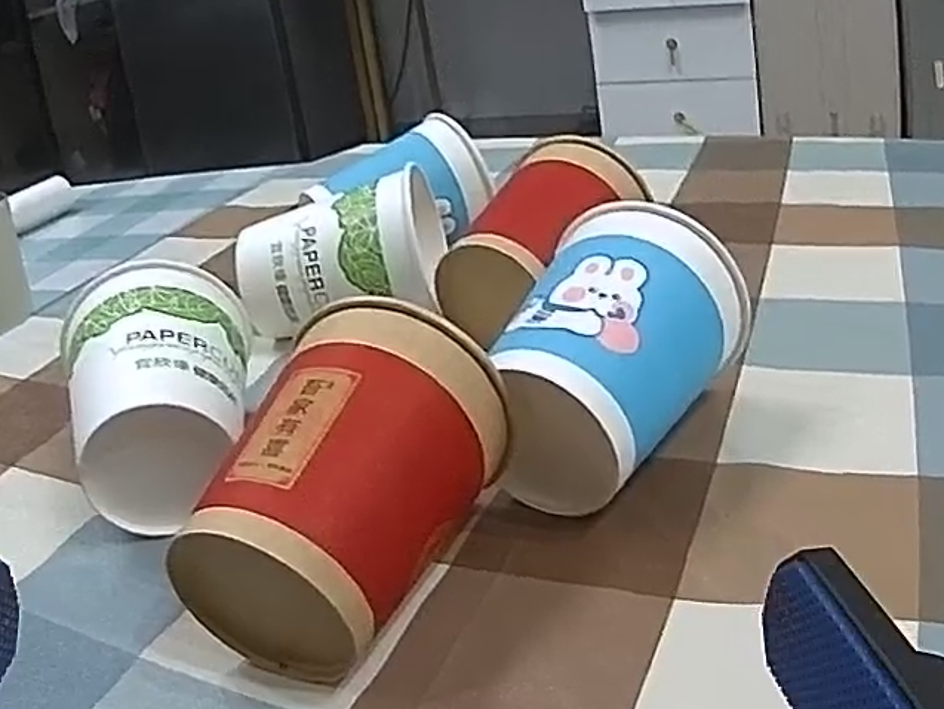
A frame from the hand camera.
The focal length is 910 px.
1. Suppose the red cup at 343,491 got nudged directly away from the bunny cup at 624,358. Would it move to the left or right in the image?
Left.
2. If the image were flipped so that up becomes down, which side of the bunny cup at 624,358 would the red cup at 343,491 be on, right or left?
Left.
3. If the items were listed from top to bottom as they appear in the image, would the red cup at 343,491 come before the bunny cup at 624,358?
No.
